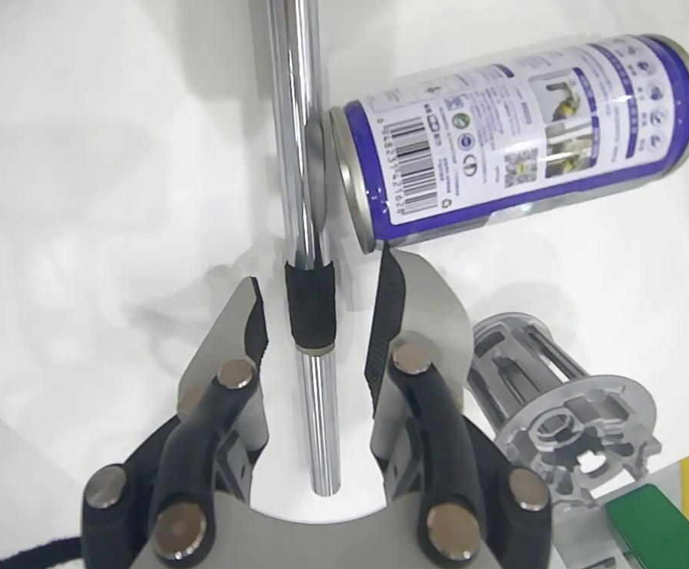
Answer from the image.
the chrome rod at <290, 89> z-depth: 11 cm
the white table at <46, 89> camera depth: 11 cm
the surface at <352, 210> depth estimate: 10 cm
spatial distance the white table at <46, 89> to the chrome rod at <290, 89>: 8 cm
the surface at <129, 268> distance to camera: 14 cm
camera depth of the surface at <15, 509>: 105 cm
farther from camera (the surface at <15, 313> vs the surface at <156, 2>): the surface at <15, 313>
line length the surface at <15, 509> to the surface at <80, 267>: 142 cm
